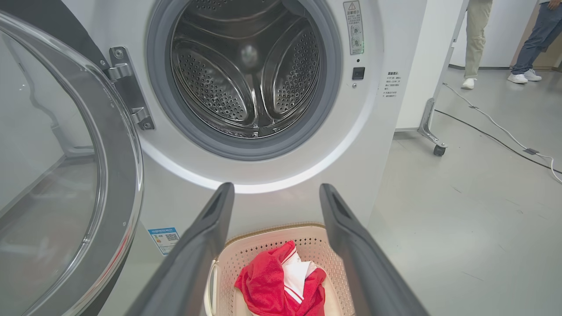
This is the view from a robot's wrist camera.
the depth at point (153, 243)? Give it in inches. That's 21.2 in.
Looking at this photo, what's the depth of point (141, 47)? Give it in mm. The depth is 309 mm.
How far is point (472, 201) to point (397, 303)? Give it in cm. About 91.6 cm, straight-line.
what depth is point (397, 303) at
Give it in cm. 5.0 cm or so.
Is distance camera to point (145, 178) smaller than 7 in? no
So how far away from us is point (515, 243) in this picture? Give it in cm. Its depth is about 56.5 cm.
